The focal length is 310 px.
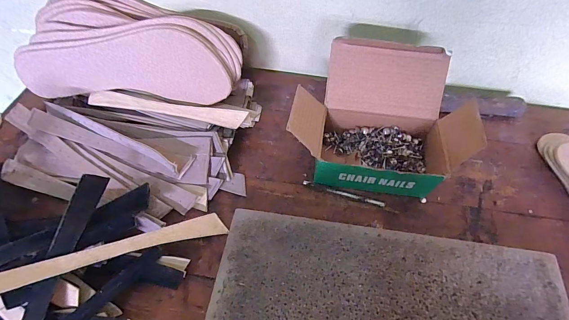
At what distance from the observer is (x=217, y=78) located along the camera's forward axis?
32.5 cm

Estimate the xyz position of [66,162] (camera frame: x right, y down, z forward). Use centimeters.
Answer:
(-22.9, 0.2, 32.6)

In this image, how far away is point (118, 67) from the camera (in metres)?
0.35

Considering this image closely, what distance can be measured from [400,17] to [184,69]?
245 millimetres

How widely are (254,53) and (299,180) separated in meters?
0.20

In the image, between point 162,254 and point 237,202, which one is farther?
point 237,202

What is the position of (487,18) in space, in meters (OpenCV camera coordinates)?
(0.214, -0.149, 0.328)

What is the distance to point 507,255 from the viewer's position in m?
0.28

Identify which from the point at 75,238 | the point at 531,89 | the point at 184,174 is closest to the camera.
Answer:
the point at 75,238

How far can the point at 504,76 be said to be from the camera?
0.39m

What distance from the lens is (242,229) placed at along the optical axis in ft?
0.95

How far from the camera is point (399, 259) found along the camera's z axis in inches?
10.90

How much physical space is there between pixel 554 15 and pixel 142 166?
448 mm

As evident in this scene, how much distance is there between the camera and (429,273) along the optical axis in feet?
0.89

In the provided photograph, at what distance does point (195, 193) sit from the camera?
31.3 centimetres

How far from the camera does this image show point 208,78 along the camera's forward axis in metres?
0.33

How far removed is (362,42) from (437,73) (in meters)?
0.08

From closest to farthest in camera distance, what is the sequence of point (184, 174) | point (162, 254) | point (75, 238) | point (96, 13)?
point (75, 238) → point (162, 254) → point (184, 174) → point (96, 13)

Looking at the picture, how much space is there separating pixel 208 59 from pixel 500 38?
0.32 metres

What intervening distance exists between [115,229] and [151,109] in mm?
145

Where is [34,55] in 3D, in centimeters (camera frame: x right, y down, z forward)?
(-26.7, -11.1, 33.2)

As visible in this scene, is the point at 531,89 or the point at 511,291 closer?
the point at 511,291

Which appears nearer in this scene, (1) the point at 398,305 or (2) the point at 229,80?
(1) the point at 398,305
